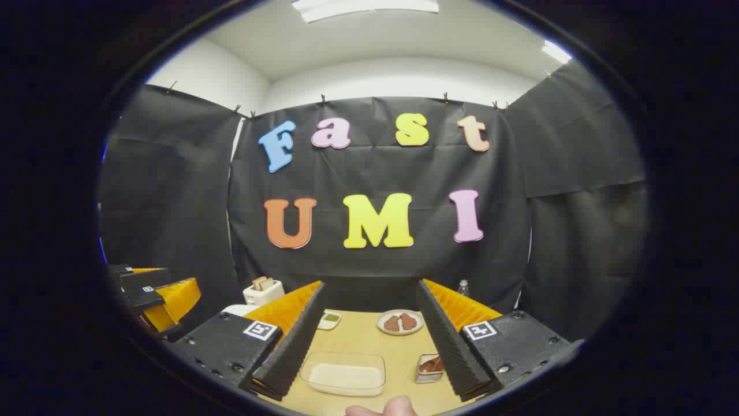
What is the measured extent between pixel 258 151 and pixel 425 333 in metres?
1.336

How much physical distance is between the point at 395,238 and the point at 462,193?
1.490 ft

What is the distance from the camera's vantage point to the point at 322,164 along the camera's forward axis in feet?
3.196

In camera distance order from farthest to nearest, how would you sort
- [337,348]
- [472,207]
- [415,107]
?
1. [415,107]
2. [472,207]
3. [337,348]

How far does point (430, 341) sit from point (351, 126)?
124.5cm

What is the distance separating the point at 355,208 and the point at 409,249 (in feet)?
1.169

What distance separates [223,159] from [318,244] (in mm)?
786

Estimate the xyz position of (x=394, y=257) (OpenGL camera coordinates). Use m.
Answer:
(0.117, -0.259, -0.891)

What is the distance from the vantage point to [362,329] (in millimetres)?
616

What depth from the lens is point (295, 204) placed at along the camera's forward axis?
94.2 cm

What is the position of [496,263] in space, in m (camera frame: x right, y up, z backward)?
(0.703, -0.330, -0.832)

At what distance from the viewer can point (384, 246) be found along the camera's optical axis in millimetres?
908

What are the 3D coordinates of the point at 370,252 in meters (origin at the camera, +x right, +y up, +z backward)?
(0.000, -0.227, -0.906)

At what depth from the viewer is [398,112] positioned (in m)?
1.010

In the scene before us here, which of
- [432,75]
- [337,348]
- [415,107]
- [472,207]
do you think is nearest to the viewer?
[337,348]

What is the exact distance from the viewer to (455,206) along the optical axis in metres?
0.909

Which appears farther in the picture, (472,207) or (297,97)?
(297,97)

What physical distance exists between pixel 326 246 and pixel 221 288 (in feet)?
2.282

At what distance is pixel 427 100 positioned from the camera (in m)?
1.018

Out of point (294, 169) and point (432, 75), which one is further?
point (432, 75)

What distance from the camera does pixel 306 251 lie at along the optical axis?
0.914m

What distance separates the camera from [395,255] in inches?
35.15
